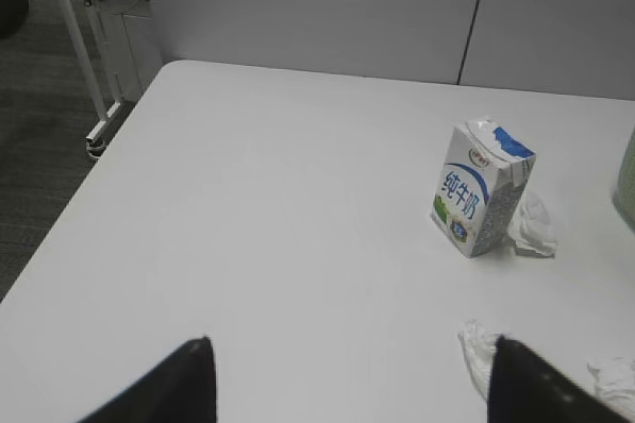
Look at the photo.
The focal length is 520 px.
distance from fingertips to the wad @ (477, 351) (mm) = 315
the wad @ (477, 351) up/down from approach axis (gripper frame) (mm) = 154 down
